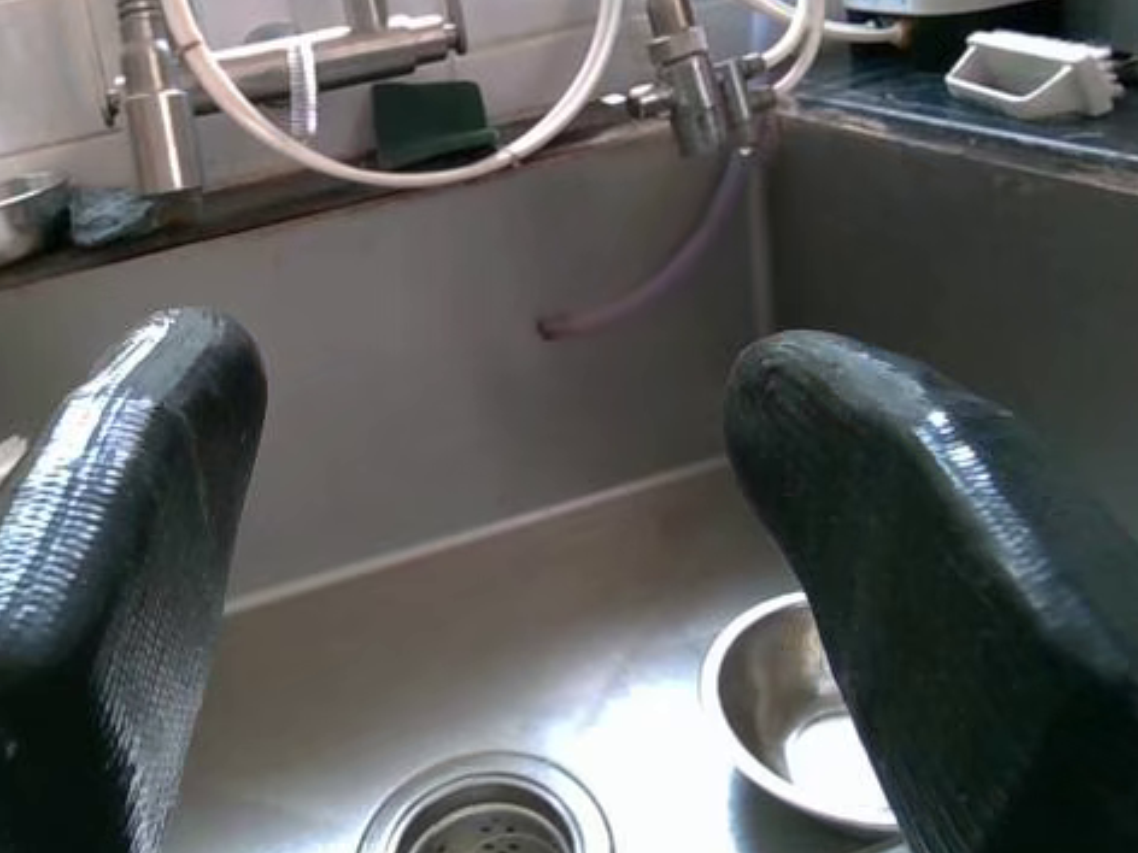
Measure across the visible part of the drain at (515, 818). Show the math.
True size ≈ 9.9 cm
Edge pixels: (374, 818), (603, 818)
Size in pixels = 603 - 374 = 229 px
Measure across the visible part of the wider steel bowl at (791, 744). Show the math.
True size ≈ 8.7 cm
Edge pixels: (740, 617), (822, 820)
Size in pixels = √((822 - 740)² + (820 - 617)²) = 219 px
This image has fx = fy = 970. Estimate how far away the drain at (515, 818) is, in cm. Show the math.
Distance = focal length · true size / size in pixels = 970 · 9.9 / 229 = 41.9 cm
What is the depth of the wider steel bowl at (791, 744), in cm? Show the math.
Distance = focal length · true size / size in pixels = 970 · 8.7 / 219 = 38.5 cm
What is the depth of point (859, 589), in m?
0.078
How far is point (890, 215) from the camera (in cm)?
43.8
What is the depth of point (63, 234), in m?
0.496
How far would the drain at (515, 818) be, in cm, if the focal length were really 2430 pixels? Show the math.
Distance = focal length · true size / size in pixels = 2430 · 9.9 / 229 = 105.1 cm
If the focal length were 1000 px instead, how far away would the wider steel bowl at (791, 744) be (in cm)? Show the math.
Distance = focal length · true size / size in pixels = 1000 · 8.7 / 219 = 39.7 cm
